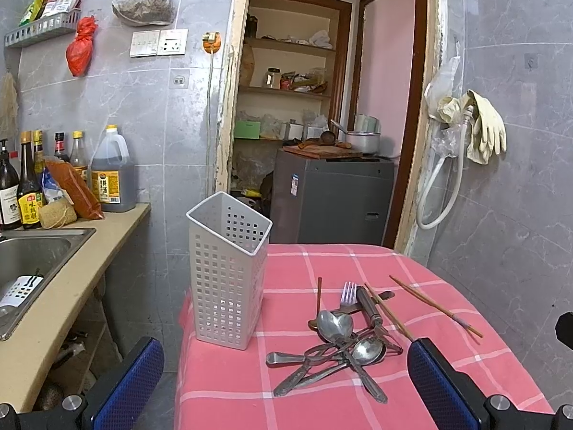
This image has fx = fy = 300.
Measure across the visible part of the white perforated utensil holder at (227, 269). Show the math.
Actual size ≈ 19.2 cm
Opposite edges: (211, 343), (232, 197)
Apparent size = √((232 - 211)² + (343 - 197)²) = 148 px
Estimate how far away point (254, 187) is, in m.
2.044
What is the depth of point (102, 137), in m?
0.712
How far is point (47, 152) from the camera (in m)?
0.673
